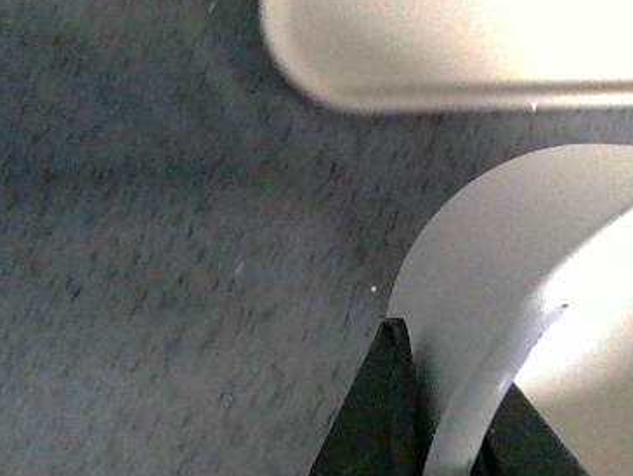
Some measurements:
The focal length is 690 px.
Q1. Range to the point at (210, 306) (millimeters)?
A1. 217 millimeters.

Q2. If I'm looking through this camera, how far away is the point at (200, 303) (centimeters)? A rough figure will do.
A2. 22 centimeters.

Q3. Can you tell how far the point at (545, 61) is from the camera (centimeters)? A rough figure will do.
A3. 22 centimeters.

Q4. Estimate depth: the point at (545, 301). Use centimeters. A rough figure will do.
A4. 7 centimeters.

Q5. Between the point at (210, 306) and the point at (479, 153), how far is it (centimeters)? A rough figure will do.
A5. 10 centimeters.

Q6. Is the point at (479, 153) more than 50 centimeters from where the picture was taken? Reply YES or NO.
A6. NO.

